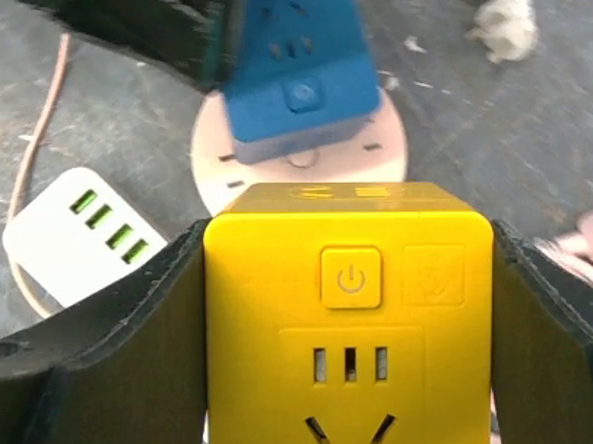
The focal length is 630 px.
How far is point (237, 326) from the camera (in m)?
0.12
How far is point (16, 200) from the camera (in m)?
0.29
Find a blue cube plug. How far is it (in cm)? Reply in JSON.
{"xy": [301, 94], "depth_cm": 23.7}
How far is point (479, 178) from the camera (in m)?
0.34
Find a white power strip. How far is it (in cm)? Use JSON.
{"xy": [82, 240], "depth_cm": 27.1}
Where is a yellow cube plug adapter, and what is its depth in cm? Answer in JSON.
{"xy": [348, 265], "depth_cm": 12.4}
